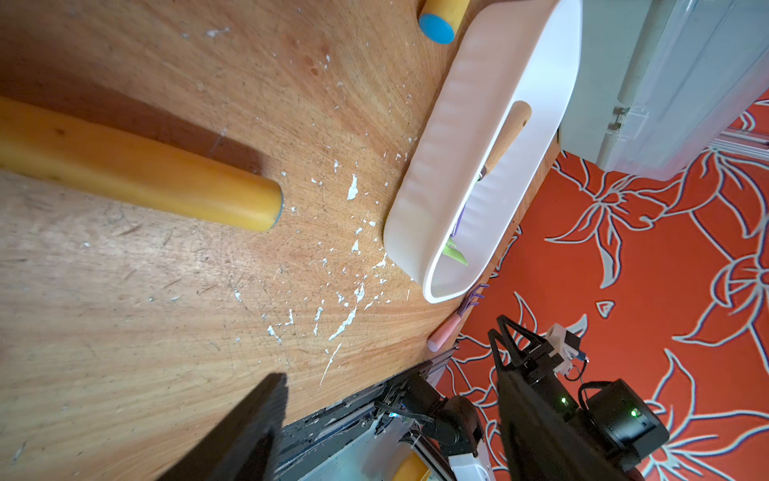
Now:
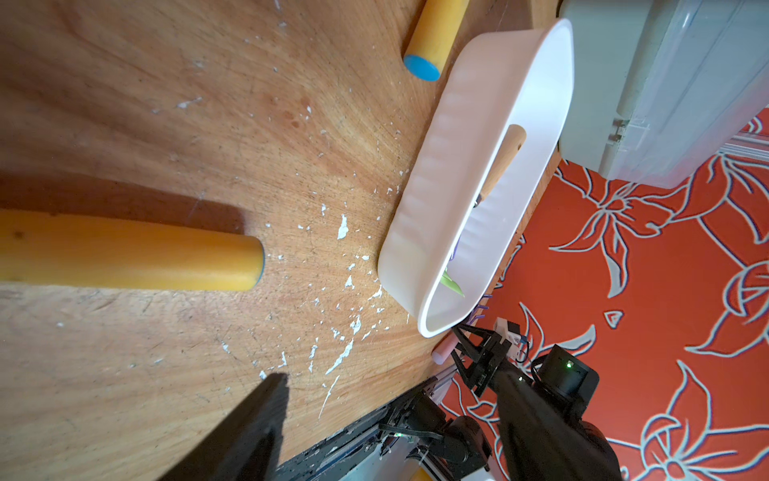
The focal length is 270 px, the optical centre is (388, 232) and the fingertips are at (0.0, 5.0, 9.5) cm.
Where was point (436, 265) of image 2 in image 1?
[442, 231]
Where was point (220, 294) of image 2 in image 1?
[236, 238]
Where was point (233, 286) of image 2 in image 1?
[252, 225]
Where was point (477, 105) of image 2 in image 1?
[487, 73]
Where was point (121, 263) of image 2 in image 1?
[150, 180]
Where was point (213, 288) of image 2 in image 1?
[233, 223]
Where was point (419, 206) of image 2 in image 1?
[427, 172]
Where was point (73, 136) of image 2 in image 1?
[109, 49]
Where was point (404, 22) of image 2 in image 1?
out of view
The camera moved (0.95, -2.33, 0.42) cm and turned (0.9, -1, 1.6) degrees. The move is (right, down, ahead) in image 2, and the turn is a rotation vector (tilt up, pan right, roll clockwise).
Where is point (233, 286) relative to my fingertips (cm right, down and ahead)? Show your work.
Match in image 1: (252, 225)
Lens distortion: small
Corrected for the turn = (252, 225) rotated by (-0.9, 1, -1.6) degrees = (258, 233)
Shift in y = 233 - 286 = -53 px
Pixels from centre = 233 - 232 = 1 px
Depth = (focal length * move down - pixels from centre * move ahead) / shift = (270 * (-2.33) - 1 * 0.42) / (-53) = (-629.1 - 0.42) / (-53) = -629.52 / (-53) = 11.9 cm
Right of the camera ~ -6.9 cm
Down from the camera ~ 2.2 cm
Offset = (right, down, depth) - fingertips = (-6.9, 2.2, 11.9) - (0.0, 5.0, 9.5) = (-6.9, -2.8, 2.4) cm
Between the fingers? no
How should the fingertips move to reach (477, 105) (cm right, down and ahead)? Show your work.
Match in image 1: (487, 73)
Lens distortion: small
Corrected for the turn = (487, 73) rotated by (-0.9, 1, -1.6) degrees = (487, 75)
Shift in y = 75 - 105 = -30 px
Pixels from centre = 75 - 232 = -157 px
Depth = (focal length * move down - pixels from centre * move ahead) / shift = (270 * (-2.33) - (-157) * 0.42) / (-30) = (-629.1 - (-65.94)) / (-30) = -563.16 / (-30) = 18.8 cm
Right of the camera ~ 6.2 cm
Down from the camera ~ -8.3 cm
Offset = (right, down, depth) - fingertips = (6.2, -8.3, 18.8) - (0.0, 5.0, 9.5) = (6.2, -13.3, 9.3) cm
Between the fingers? no
